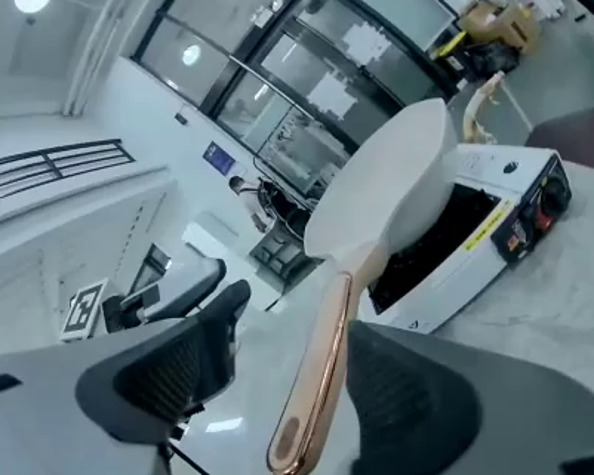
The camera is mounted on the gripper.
measured depth of the spot at pixel column 345, row 54 (m) = 2.05
the spot at pixel column 184, row 89 / the spot at pixel column 114, row 104 distance (m) = 1.11
the spot at pixel column 196, row 102 range from camera (m) = 2.49
farther one between the spot at pixel column 202, row 244 and the spot at pixel column 374, row 107 = spot at pixel column 202, row 244
3D distance between the spot at pixel column 246, row 92 and the spot at pixel column 374, row 107 (m) = 1.55
